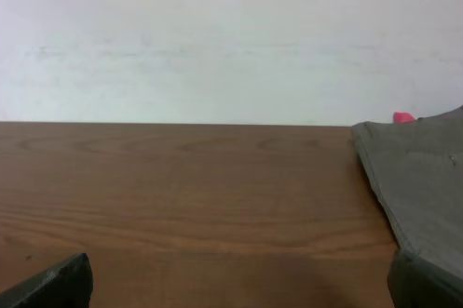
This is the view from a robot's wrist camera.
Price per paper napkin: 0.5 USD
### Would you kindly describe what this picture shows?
The picture shows a brown wooden surface against a pale background, with a grey cloth-like item and a small piece of something red at the right, and dark gripper fingers at the lower corners.

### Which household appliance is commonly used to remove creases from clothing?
A clothes iron

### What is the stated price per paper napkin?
0.5 USD

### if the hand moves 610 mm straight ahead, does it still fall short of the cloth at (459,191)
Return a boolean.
false

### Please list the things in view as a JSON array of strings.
["wooden surface", "grey cloth-like item", "small red object", "pale background surface", "gripper fingers"]

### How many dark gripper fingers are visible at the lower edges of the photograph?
Two dark gripper fingers are visible.

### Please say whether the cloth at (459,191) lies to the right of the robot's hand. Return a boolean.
true

